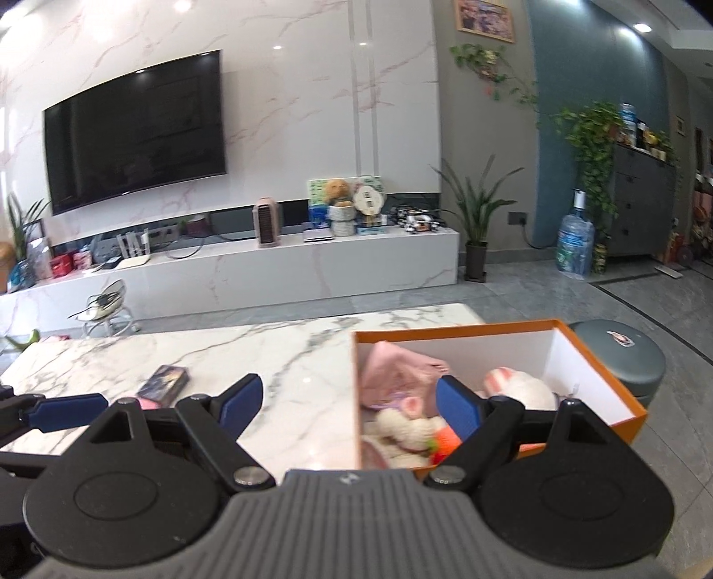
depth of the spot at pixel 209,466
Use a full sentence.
The camera is separated from the spot at pixel 209,466 by 0.06 m.
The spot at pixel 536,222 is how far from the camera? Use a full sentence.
The spot at pixel 536,222 has a depth from the camera of 2.10 m.
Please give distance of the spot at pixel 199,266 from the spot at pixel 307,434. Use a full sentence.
distance from the spot at pixel 199,266 to the spot at pixel 307,434 is roughly 1.40 m
